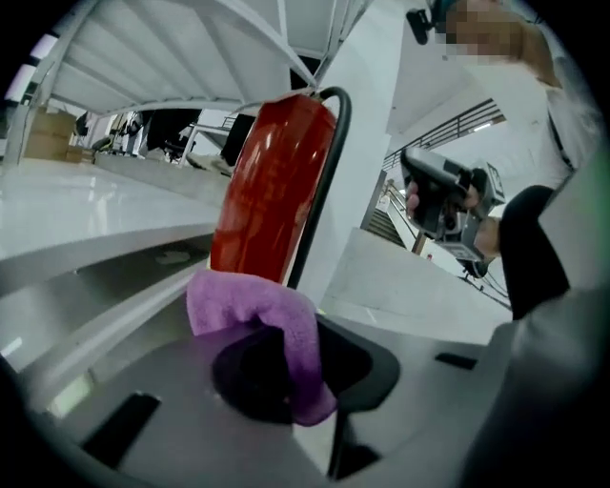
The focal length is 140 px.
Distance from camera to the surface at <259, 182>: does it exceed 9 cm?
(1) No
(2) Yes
2
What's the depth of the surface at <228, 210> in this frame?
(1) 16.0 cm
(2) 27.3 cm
1
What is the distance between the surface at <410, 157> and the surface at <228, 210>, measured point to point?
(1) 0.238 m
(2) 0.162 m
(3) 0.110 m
1
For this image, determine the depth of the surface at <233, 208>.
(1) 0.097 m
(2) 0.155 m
2
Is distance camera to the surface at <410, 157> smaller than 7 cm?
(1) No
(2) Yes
1
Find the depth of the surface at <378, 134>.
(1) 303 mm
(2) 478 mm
1
